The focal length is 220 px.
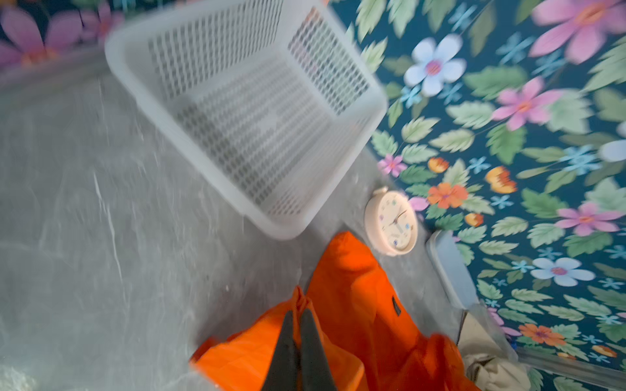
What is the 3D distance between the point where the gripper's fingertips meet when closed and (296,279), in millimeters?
272

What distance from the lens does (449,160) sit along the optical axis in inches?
18.50

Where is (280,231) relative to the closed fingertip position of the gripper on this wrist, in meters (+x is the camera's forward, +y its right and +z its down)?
(0.155, -0.023, -0.015)

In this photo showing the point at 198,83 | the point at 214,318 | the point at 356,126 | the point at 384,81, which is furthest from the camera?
the point at 384,81

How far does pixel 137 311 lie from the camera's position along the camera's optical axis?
25.0 cm

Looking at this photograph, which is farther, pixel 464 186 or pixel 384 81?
pixel 464 186

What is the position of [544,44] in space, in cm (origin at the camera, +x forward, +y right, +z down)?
(30.2, 33.5, -19.8)

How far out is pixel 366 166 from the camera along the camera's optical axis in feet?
1.674

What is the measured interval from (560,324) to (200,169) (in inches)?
35.57

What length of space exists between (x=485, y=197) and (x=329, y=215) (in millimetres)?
350

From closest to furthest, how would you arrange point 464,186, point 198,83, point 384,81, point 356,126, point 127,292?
1. point 127,292
2. point 198,83
3. point 356,126
4. point 384,81
5. point 464,186

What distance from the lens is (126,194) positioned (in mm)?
271

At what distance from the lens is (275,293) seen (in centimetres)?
33.3

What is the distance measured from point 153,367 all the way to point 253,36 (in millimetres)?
463

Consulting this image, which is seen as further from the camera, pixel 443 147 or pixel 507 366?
pixel 507 366

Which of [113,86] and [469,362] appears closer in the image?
[113,86]

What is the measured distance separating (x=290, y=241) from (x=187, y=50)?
291 mm

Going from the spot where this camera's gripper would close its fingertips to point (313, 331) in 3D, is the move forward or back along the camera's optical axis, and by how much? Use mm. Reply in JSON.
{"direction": "back", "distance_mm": 17}

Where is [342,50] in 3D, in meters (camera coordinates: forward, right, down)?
(0.416, 0.078, -0.262)

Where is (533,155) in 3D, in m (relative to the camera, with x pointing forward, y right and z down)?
(0.384, 0.408, -0.069)

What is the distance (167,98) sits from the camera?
30.6 centimetres

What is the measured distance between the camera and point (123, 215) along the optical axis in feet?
0.868

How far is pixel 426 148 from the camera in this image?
47.9 centimetres

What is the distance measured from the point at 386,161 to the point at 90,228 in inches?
21.98

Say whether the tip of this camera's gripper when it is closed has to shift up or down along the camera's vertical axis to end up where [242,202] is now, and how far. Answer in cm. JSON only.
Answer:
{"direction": "up", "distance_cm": 4.6}

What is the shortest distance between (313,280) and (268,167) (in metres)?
0.192

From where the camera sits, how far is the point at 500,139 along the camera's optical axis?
397mm
